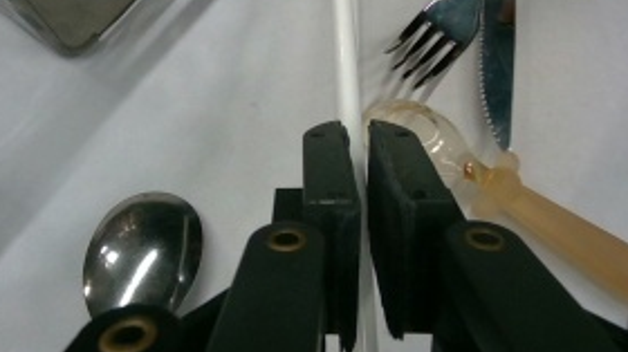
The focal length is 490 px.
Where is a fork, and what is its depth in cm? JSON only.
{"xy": [440, 32], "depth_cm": 20.3}
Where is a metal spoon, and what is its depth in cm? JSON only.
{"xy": [142, 256], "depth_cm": 16.0}
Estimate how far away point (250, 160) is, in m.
0.181
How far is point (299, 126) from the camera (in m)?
0.187
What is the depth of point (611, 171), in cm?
19.1
